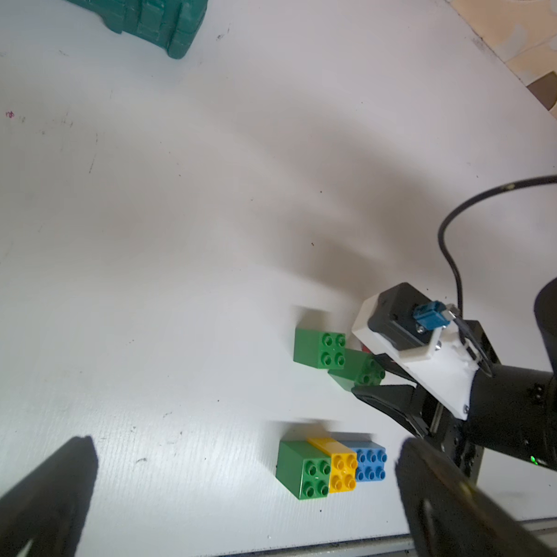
Would a line sliding down from the top of the photo reach the yellow brick at <342, 482> before the small green brick at <317, 345>?
Answer:
No
Suppose the yellow brick at <342, 482> is slid to the right in the camera's view while the gripper stays still. Relative to the gripper, is the yellow brick at <342, 482> moving toward it or away from it?
Answer:
Away from it
Would you disagree or agree that, from the camera's view, the small green brick at <317, 345> is not on the gripper's right?
Answer:
Disagree
